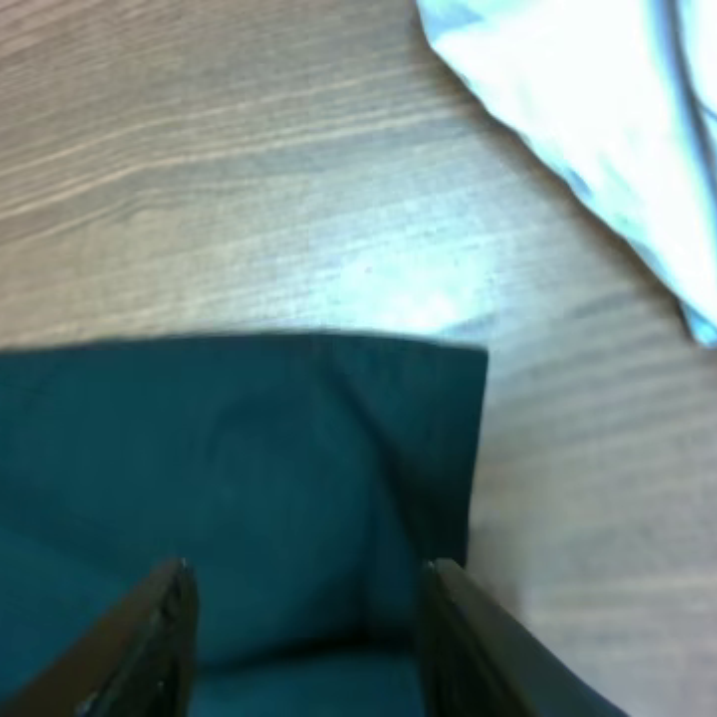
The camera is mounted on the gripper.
Operator: Euclidean distance, fingertips → the cloth located at (72, 500)?
(a) 12.3 cm (b) 25.0 cm
Robot: b
